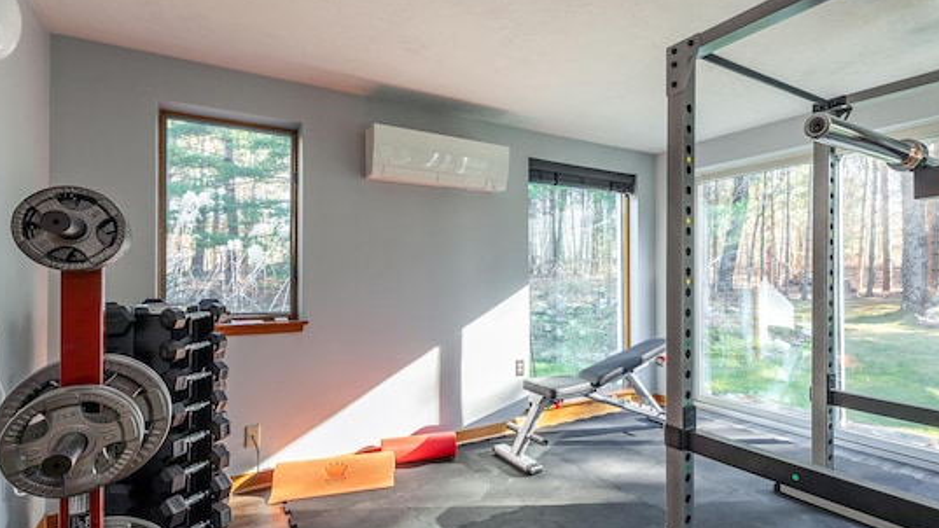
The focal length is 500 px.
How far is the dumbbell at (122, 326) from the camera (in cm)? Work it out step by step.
Edge pixels: (121, 304), (118, 354)
Real size ≈ 18.2 cm
Size in the image = √((121 - 118)² + (354 - 304)²) = 50 px
Depth = focal length × real size / size in the image = 500 × 18.2 / 50 = 182.0 cm
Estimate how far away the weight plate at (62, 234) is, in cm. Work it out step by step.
Edge pixels: (10, 230), (129, 230)
Real size ≈ 29.1 cm
Size in the image = 129 - 10 = 119 px
Depth = focal length × real size / size in the image = 500 × 29.1 / 119 = 122.3 cm
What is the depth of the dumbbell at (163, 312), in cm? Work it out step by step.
Edge pixels: (133, 308), (186, 320)
Real size ≈ 20.2 cm
Size in the image = √((186 - 133)² + (320 - 308)²) = 54 px
Depth = focal length × real size / size in the image = 500 × 20.2 / 54 = 187.0 cm
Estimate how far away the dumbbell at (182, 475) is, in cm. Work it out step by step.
Edge pixels: (153, 478), (211, 471)
Real size ≈ 21.4 cm
Size in the image = √((211 - 153)² + (478 - 471)²) = 58 px
Depth = focal length × real size / size in the image = 500 × 21.4 / 58 = 184.5 cm
